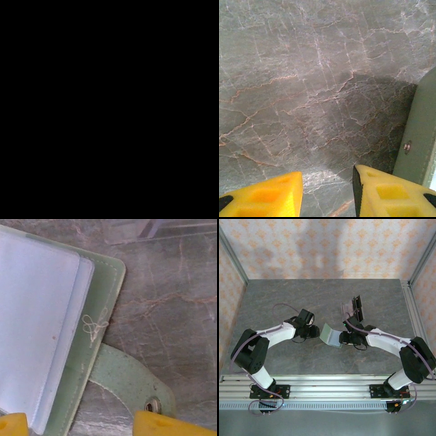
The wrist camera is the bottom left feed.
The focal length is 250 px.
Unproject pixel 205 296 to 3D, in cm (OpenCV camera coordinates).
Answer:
(4.4, -1.4, 12.0)

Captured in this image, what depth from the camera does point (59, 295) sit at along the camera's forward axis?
12.3 cm

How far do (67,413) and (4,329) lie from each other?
0.059 m

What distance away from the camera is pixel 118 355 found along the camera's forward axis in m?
0.130

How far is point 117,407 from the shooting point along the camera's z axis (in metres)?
0.133

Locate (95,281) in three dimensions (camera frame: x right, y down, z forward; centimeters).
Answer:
(-0.7, -2.4, 12.8)

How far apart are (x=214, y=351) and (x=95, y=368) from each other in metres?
0.058

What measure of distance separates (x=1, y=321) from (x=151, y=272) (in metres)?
0.083

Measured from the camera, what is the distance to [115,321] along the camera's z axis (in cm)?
12.9

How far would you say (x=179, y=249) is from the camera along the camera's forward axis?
120 millimetres

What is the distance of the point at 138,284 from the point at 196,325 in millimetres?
33

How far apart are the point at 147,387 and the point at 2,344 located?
0.266 ft

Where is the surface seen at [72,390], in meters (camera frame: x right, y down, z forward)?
(-0.020, 0.035, 0.137)

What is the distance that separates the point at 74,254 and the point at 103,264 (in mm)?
16

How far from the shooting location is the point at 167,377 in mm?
127

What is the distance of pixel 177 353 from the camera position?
0.409ft

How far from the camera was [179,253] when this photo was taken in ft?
0.393

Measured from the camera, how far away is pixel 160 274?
0.401 ft
